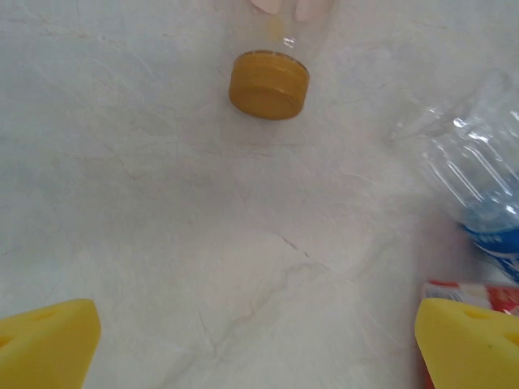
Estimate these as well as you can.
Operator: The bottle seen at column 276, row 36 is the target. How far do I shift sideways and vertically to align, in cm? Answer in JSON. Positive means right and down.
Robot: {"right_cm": 1.4, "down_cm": -7.5}
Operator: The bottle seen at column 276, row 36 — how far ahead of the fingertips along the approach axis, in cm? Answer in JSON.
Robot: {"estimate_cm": 15.8}
